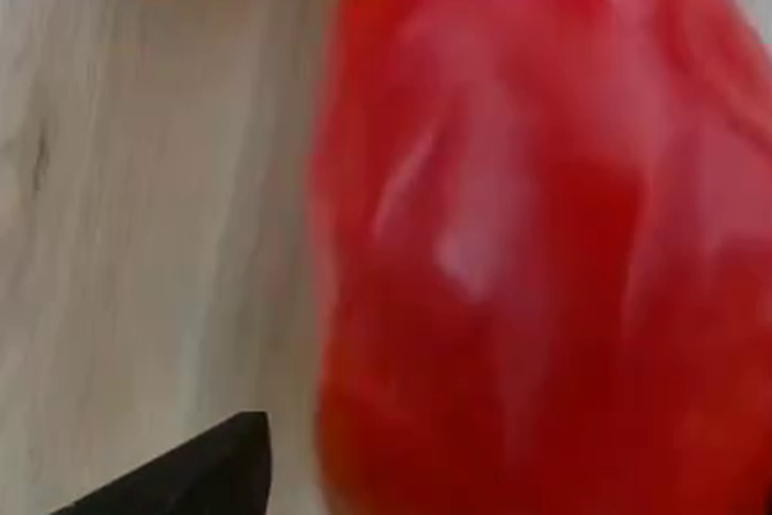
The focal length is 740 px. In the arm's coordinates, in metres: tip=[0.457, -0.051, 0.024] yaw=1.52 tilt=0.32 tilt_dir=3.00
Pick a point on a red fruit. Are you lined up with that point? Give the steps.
Red fruit: at (559, 263)
Going straight down, the gripper lands at: (502, 439)
Gap right in the image ~ 0.004 m
Gap up in the image ~ 0.025 m
Image right, in the arm's axes = (cos(yaw), sin(yaw)) = (cos(1.52), sin(1.52)) = (0.051, 0.999)
Image up, in the arm's axes = (-sin(yaw), cos(yaw)) = (-0.999, 0.051)
Move = gap right * image right + gap up * image up = 0.004 * (0.051, 0.999) + 0.025 * (-0.999, 0.051) = (-0.025, 0.005) m
Target = tip + move = (0.457, -0.051) + (-0.025, 0.005) = (0.432, -0.046) m
Length of the move = sqrt((-0.025)**2 + 0.005**2) = 0.025 m
Lined up (within 0.02 m)? 0.025 >= 0.02, so no
